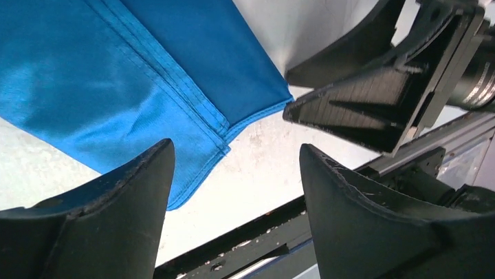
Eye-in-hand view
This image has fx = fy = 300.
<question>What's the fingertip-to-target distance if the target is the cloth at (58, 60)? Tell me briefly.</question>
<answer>roughly 119 millimetres</answer>
